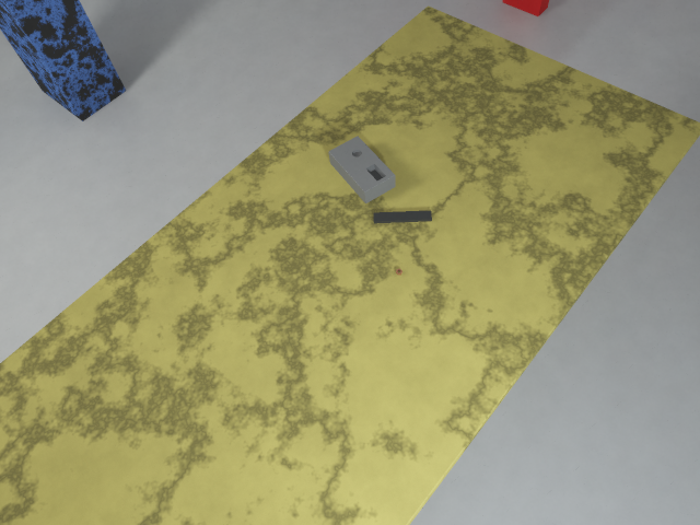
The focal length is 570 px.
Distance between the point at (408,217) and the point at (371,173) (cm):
11.5 cm
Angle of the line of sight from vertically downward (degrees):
32 deg
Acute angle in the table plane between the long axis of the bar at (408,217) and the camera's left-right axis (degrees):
0 deg
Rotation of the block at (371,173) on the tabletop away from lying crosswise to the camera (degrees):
57 deg
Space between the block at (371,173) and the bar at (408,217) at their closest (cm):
2.9 cm
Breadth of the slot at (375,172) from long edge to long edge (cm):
2.0 cm
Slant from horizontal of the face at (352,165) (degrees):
0 deg
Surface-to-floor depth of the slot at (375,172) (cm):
1.6 cm
